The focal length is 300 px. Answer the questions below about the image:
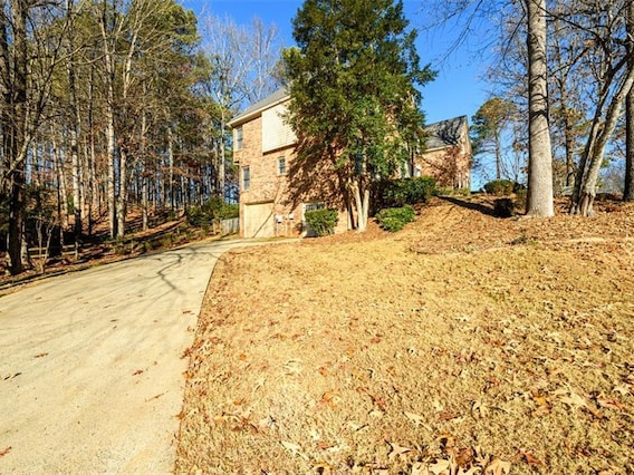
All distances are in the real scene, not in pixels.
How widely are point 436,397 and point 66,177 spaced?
708 inches

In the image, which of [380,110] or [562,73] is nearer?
[380,110]

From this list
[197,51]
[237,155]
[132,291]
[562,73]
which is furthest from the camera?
[197,51]

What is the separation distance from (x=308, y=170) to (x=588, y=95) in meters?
10.5

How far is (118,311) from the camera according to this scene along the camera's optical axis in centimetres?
510

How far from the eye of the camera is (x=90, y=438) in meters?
2.40

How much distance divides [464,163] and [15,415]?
26422 millimetres

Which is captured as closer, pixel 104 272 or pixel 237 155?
pixel 104 272

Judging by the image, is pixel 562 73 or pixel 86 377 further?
pixel 562 73

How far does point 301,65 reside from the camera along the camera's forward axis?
37.0 feet

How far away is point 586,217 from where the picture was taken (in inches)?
280

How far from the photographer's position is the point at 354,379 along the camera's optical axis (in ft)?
9.51

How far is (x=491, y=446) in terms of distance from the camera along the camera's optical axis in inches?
82.2

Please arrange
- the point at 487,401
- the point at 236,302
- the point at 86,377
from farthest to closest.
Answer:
the point at 236,302, the point at 86,377, the point at 487,401

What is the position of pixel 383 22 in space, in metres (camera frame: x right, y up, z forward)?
(2.38, 7.81, 10.94)

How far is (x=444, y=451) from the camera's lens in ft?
6.88

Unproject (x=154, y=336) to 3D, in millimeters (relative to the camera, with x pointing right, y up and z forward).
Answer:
(-2349, -1421, 4204)

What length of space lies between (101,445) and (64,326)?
3.27 m

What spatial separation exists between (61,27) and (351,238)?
10.6 metres

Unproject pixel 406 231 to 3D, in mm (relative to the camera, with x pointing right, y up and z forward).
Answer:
(3150, 224, 10693)

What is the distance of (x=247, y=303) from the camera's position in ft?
16.3

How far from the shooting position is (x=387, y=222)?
11.4 m

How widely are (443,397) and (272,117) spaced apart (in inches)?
614
